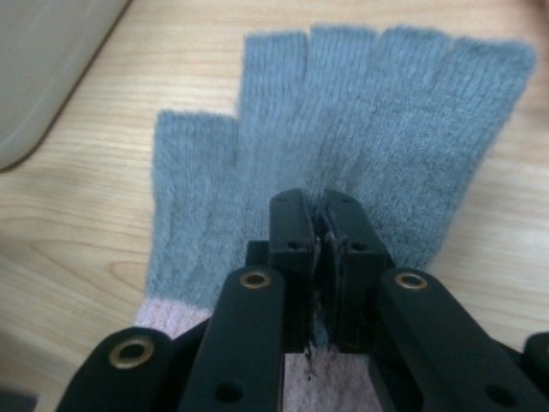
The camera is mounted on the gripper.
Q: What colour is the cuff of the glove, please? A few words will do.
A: Pale pink
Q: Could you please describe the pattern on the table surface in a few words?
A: Light wood grain
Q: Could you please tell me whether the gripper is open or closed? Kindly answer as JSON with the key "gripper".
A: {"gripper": "closed"}
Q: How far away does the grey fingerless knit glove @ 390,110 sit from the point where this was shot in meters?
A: about 0.097 m
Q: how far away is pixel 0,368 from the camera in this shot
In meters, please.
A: about 0.152 m
